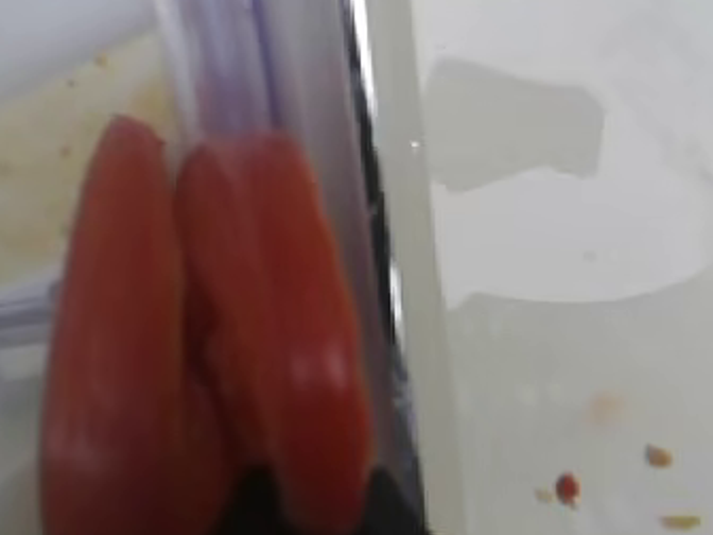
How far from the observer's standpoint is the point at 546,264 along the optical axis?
155mm

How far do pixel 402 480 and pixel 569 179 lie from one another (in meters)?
0.06

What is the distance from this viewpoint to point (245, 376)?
0.10 meters

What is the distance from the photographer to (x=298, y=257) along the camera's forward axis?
0.317 ft

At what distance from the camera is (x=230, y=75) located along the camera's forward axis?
0.462 feet

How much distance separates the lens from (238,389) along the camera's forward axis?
107 mm

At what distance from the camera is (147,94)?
141 millimetres

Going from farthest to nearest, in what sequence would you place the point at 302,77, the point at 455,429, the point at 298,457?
the point at 455,429 → the point at 302,77 → the point at 298,457

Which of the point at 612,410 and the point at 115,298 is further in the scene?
the point at 612,410

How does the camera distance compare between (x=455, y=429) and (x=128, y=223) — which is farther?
(x=455, y=429)

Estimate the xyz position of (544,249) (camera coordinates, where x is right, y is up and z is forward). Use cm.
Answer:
(2.7, 0.3, 15.4)

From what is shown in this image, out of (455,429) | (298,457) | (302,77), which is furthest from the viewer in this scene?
(455,429)

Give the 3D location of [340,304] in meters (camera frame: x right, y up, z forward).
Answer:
(-0.001, -0.003, 0.097)

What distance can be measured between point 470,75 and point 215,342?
0.06 meters

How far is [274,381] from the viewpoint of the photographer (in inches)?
3.78

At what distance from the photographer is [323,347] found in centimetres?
9.5

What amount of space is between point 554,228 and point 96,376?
0.250 ft

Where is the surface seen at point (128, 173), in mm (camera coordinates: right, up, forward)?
(-25, 10, 112)

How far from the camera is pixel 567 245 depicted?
15.4cm

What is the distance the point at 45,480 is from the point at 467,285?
0.242 feet

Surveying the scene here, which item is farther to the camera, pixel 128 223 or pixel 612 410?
pixel 612 410

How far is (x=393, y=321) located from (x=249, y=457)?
0.05m

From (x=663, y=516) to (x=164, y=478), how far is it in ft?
0.33
